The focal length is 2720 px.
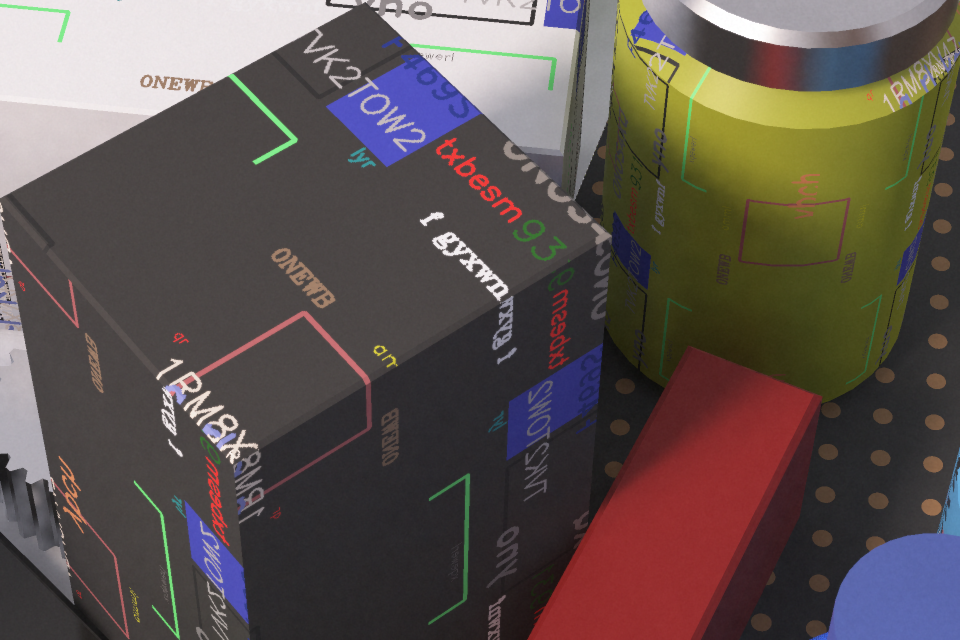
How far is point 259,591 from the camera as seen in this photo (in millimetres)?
432

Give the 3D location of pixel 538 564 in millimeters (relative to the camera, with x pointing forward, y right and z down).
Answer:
(492, 11, 44)

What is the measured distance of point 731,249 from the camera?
0.516 metres

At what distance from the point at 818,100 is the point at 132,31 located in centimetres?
13.4

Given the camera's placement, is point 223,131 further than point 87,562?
No

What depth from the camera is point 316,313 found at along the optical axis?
419mm

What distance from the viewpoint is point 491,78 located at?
0.518 m

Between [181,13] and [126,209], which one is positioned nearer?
[126,209]

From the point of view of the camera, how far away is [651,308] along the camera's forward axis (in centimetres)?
54.3

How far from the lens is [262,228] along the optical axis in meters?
0.429

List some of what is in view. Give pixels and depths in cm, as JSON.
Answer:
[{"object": "box", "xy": [313, 357], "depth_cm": 41.4}]

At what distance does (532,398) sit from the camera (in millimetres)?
449

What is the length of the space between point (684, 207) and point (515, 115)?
0.036 meters

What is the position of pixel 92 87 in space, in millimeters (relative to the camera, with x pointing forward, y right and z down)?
(515, -73, -44)

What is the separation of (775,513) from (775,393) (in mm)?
23

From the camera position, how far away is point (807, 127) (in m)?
0.487

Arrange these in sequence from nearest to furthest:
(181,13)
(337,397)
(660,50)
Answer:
(337,397)
(660,50)
(181,13)

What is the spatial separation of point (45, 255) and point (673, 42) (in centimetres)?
12.7
